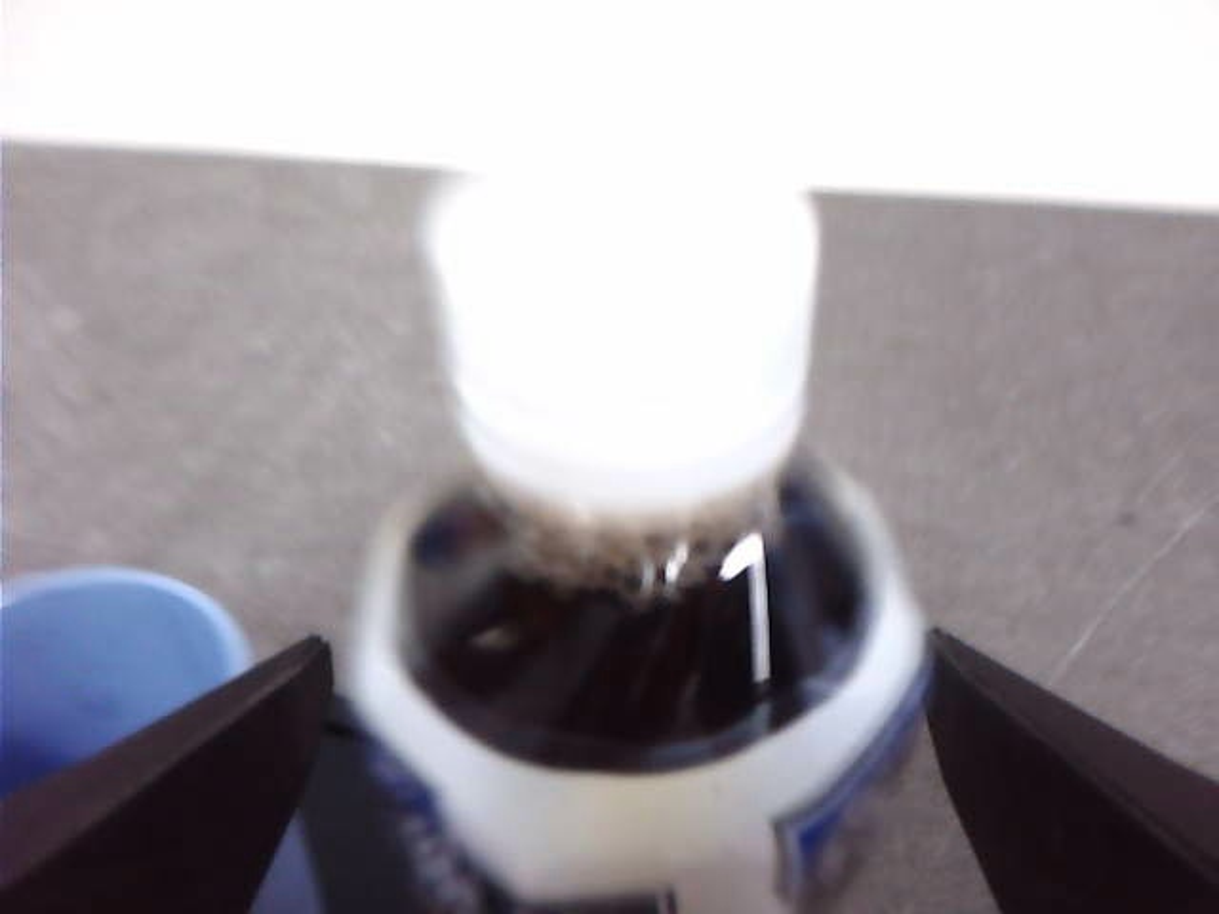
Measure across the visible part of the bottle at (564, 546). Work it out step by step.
Physical size ≈ 19.6 cm
Edge pixels: (372, 546), (892, 546)
Size in pixels = 892 − 372 = 520 px
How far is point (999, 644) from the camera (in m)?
0.29
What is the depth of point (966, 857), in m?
0.23
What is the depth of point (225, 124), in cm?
60.5
